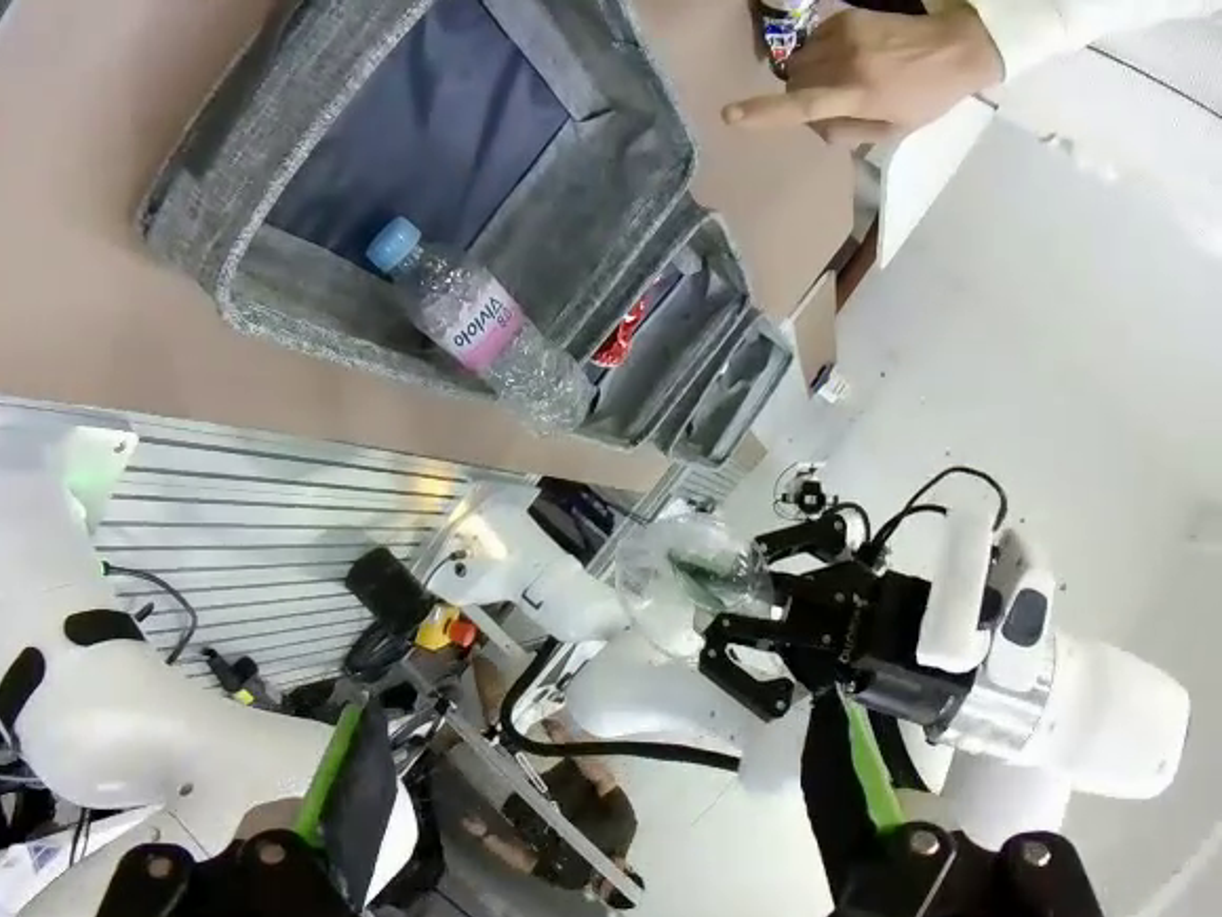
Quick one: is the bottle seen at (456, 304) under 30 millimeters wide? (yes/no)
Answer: No
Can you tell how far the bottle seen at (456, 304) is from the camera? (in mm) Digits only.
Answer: 418
